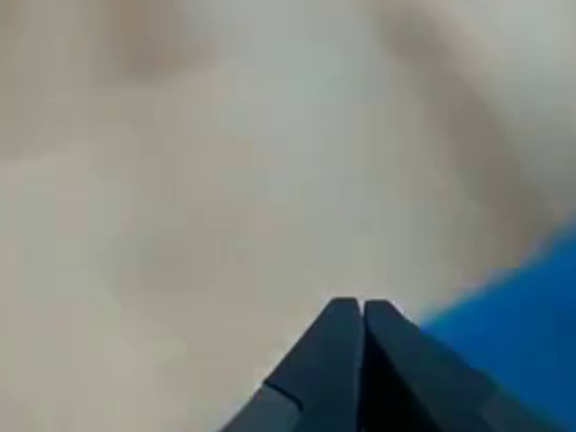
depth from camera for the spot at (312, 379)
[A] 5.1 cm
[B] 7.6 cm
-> B
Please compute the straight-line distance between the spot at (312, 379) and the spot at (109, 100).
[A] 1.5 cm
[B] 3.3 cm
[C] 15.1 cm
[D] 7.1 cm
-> C
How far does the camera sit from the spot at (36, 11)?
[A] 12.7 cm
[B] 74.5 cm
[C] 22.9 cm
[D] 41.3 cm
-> C
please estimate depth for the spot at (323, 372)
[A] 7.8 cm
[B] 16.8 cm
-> A
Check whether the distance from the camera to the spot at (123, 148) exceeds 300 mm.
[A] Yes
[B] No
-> B
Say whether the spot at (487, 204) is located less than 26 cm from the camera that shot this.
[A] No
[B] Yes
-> B
